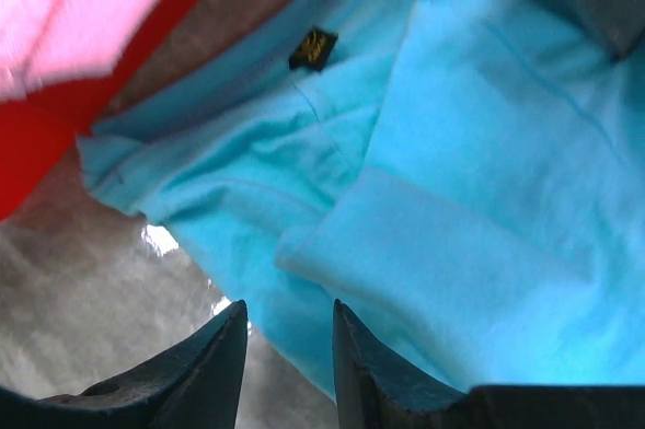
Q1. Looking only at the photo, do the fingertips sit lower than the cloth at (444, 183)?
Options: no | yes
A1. yes

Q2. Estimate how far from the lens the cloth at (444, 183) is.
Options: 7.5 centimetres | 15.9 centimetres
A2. 15.9 centimetres

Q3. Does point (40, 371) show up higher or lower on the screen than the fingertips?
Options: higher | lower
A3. lower

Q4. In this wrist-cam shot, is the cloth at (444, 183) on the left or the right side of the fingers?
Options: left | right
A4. right

